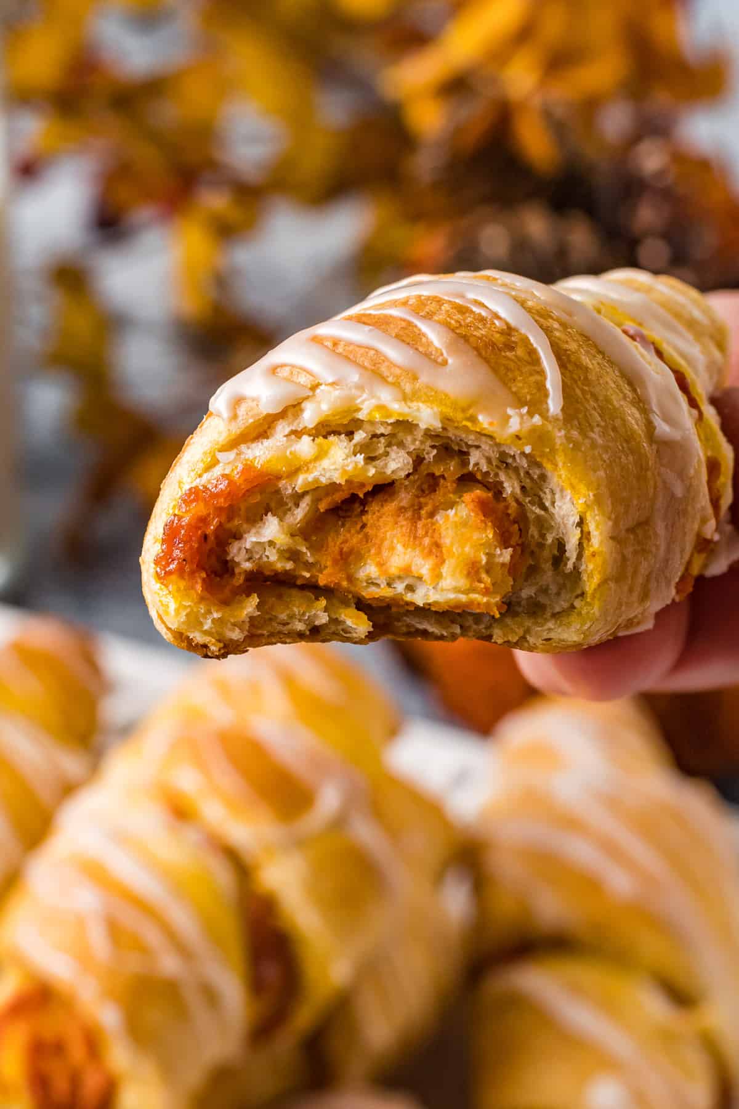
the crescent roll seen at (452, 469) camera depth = 0.205 metres.
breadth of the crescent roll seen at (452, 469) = 0.043 metres.
